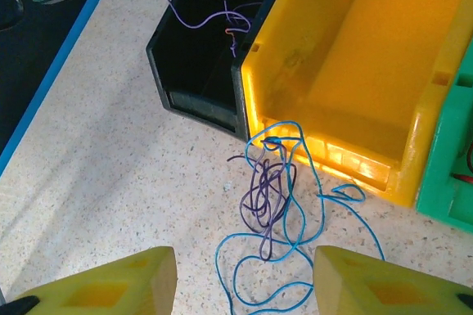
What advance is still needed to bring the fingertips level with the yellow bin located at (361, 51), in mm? 196
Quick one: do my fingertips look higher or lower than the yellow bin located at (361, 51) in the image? Lower
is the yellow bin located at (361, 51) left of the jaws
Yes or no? No
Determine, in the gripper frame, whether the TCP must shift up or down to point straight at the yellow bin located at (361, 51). up
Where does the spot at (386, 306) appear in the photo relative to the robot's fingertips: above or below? Below
